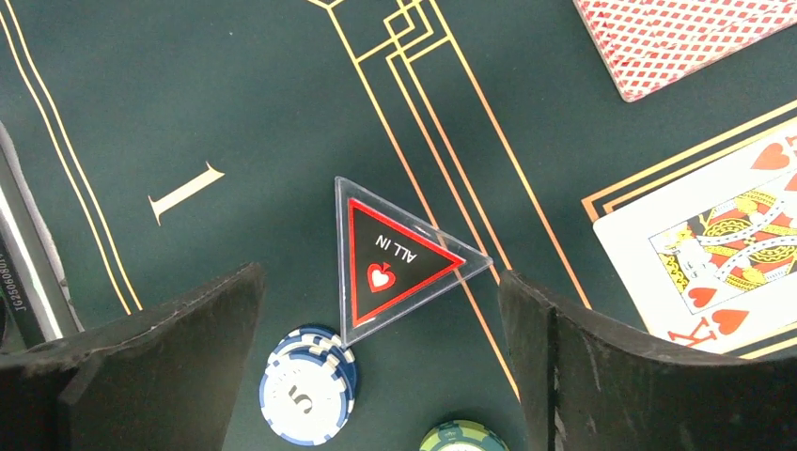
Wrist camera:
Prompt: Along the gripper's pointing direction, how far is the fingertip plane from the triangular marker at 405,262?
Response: about 1.4cm

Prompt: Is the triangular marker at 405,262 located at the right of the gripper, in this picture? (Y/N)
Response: Y

